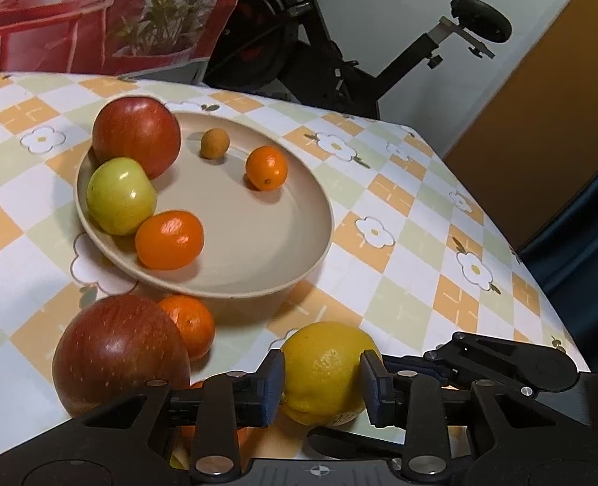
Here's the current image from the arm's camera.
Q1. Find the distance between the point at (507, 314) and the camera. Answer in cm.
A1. 35.6 centimeters

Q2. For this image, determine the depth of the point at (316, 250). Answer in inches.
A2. 10.3 inches

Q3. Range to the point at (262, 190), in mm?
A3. 309 millimeters

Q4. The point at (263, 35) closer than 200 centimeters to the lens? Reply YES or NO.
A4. YES

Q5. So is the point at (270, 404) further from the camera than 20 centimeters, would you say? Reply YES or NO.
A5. NO

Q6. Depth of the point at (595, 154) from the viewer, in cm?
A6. 62.8 centimeters

